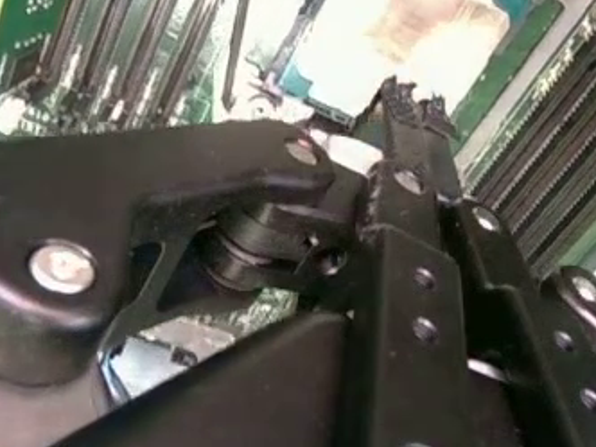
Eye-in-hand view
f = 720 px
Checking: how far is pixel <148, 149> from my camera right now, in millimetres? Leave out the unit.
95
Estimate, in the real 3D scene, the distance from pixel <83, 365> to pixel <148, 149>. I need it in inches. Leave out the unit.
1.3
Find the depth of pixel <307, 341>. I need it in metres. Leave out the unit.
0.081
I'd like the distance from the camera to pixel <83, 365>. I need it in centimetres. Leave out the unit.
7.3
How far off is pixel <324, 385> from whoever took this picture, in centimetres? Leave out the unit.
7.7
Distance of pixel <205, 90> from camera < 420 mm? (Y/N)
Y
